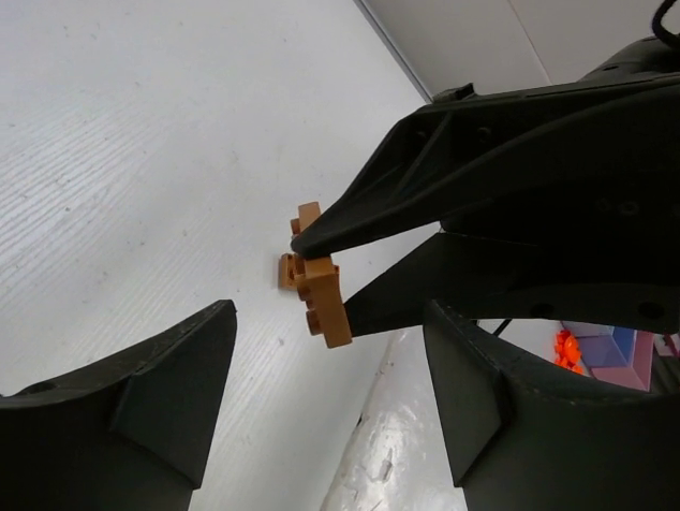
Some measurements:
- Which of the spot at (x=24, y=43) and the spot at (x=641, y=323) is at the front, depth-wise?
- The spot at (x=641, y=323).
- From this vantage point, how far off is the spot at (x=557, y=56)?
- Approximately 613 mm.
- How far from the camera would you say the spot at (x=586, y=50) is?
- Approximately 595 mm.
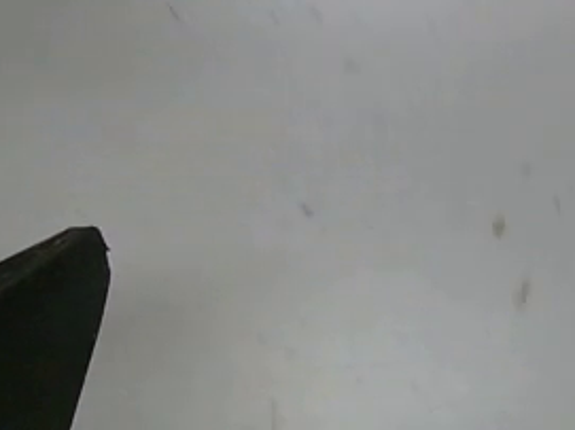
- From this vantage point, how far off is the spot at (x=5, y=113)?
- Approximately 242 mm.
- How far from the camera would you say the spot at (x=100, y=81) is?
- Approximately 246 mm.
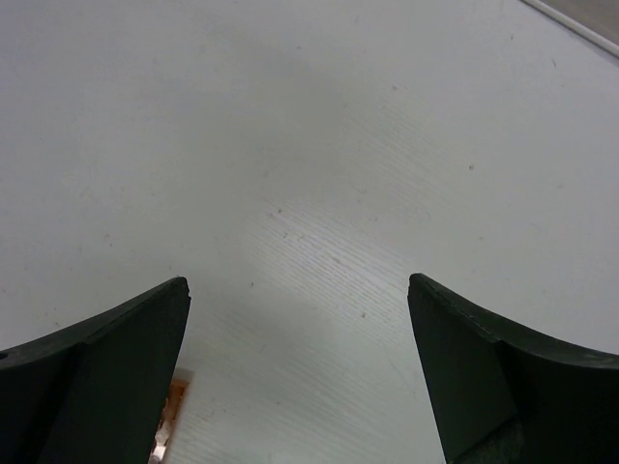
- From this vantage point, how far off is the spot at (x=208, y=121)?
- Approximately 296 mm.
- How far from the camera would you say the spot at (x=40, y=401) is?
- Approximately 67 mm.
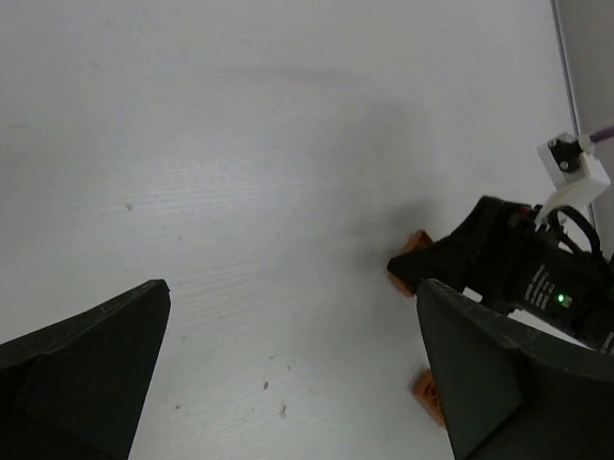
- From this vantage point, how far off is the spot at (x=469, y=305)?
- Approximately 112 mm.
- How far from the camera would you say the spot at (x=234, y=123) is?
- Approximately 341 mm.
